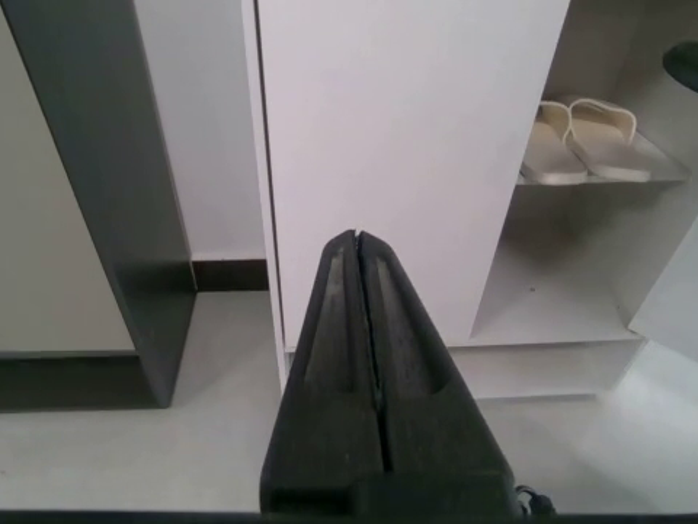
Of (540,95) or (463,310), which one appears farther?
(463,310)

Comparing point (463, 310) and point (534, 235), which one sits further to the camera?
point (534, 235)

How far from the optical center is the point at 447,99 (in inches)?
15.02

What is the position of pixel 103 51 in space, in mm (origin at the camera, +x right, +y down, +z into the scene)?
(-236, -203, 446)

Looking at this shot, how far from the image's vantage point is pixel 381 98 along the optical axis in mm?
375

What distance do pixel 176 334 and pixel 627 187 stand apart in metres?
0.62

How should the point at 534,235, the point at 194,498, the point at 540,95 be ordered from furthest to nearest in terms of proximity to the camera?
the point at 534,235
the point at 194,498
the point at 540,95

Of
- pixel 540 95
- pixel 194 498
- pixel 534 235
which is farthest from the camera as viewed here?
pixel 534 235

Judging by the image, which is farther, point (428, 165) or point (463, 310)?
point (463, 310)

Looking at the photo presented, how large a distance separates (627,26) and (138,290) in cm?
66.1

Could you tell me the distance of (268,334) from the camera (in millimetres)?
724

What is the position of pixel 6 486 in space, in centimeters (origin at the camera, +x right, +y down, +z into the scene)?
(-40.4, 26.5, 53.0)

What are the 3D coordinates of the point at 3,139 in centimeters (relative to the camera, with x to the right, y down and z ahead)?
(-27.4, -9.8, 36.0)

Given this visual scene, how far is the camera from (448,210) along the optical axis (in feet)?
1.48

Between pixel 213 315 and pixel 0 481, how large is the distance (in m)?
0.34

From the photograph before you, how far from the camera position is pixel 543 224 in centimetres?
73.7

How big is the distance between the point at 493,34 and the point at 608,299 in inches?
16.39

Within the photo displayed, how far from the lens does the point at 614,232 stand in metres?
0.63

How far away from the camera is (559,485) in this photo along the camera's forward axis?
0.58 meters

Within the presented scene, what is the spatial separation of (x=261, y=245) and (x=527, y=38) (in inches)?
19.48

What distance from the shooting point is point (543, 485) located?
579mm

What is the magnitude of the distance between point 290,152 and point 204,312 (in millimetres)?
433

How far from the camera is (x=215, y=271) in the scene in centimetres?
77.2
